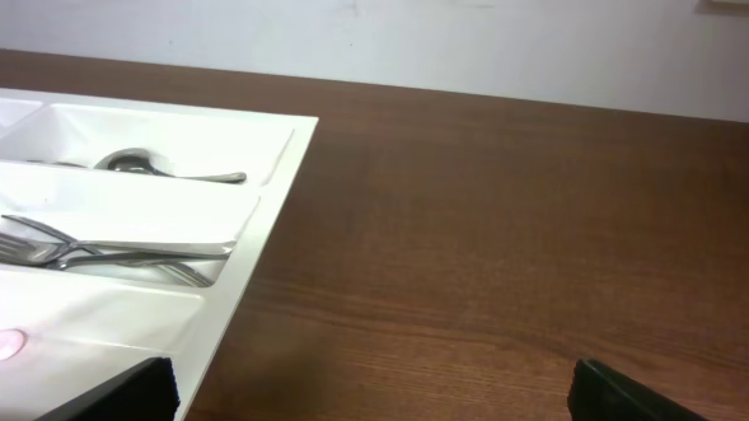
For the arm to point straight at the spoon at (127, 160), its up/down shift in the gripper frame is 34 millimetres down.
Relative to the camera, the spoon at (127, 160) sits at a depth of 392 millimetres.
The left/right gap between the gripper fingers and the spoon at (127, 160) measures 233 millimetres to the left.
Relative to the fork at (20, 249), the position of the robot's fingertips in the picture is lower.
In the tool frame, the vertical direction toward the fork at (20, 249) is down.
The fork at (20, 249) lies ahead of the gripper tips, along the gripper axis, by 201 millimetres.
